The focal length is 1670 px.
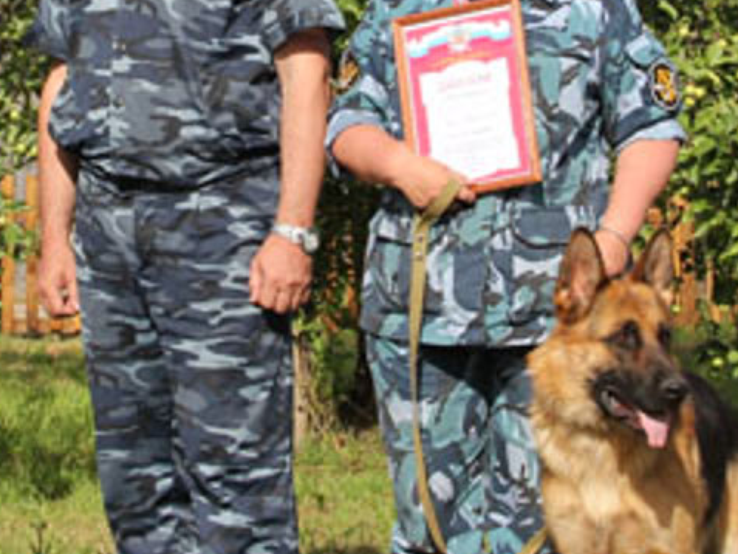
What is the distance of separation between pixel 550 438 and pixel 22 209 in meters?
3.98

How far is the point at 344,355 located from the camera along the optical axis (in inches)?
350

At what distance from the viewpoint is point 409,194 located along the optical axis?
408cm

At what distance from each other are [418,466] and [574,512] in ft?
1.29

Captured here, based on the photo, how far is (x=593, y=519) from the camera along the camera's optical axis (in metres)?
4.14

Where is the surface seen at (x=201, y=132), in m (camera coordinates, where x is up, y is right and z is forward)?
(0.34, -0.39, 3.92)

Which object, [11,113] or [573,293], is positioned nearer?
[573,293]

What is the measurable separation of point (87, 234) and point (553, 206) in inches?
45.0

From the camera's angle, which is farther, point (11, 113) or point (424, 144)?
point (11, 113)

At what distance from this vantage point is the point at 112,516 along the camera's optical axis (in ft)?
13.8

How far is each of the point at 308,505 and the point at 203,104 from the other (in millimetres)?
3848

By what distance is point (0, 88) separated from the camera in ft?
25.8

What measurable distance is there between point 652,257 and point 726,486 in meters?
0.85

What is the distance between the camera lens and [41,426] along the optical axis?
9.00 metres

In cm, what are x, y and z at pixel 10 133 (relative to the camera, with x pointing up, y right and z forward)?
(66, -165, 755)

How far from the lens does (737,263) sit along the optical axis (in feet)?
21.9

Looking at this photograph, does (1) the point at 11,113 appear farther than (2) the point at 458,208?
Yes

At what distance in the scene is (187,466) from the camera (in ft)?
13.4

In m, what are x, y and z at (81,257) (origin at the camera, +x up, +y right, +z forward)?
(0.05, -0.72, 4.10)

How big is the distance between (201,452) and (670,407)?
3.68 feet

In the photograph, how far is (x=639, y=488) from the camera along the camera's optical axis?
417 centimetres
